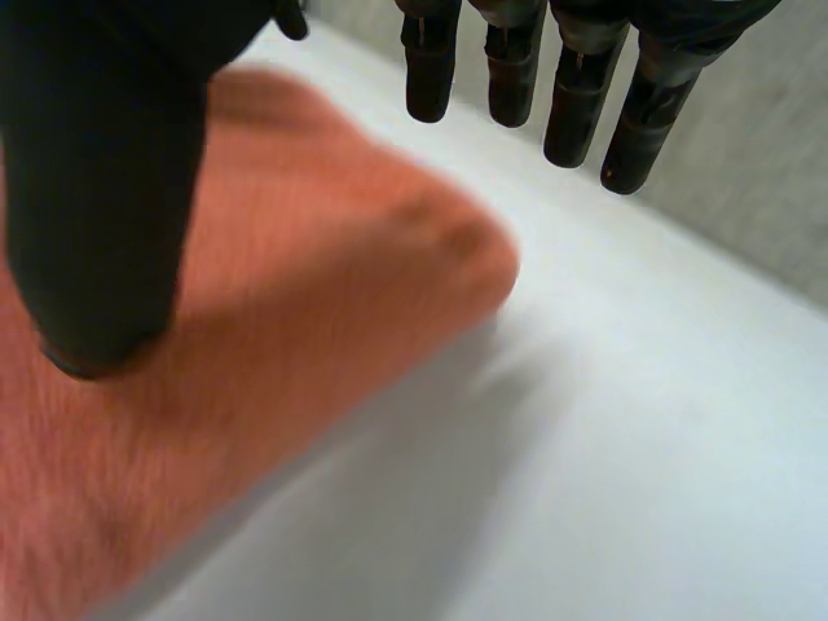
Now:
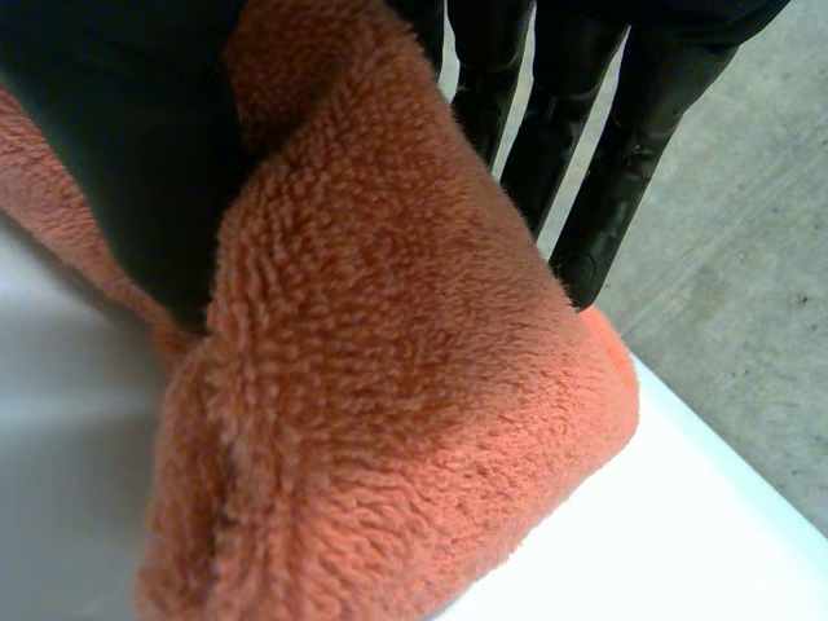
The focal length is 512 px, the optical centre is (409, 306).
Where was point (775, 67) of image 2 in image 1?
out of view
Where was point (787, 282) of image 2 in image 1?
[760, 80]
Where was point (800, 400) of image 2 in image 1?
[791, 197]
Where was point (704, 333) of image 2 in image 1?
[687, 157]
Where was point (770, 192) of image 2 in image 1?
out of view
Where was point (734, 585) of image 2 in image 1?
[662, 384]
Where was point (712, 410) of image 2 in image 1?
[708, 231]
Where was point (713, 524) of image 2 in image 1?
[660, 339]
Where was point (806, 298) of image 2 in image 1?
[779, 92]
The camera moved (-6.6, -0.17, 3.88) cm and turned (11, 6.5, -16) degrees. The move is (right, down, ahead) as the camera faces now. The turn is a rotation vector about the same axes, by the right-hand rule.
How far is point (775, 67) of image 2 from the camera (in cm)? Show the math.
In image 1: out of view, so can't triangulate
Depth ≈ 52.0 cm
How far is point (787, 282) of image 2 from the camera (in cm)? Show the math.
In image 1: (760, 80)
Lens distortion: small
With the camera's turn undone = (760, 80) rotated by (-11, -6.5, 16) degrees = (698, 284)
Shift in x = 698 - 787 = -89 px
Pixels from centre = 698 - 409 = 289 px
Depth = (focal length × move right - pixels from centre × move ahead) / shift = (512 × (-6.6) - 289 × 3.88) / (-89) = (-3379.2 - 1121.32) / (-89) = -4500.52 / (-89) = 50.6 cm
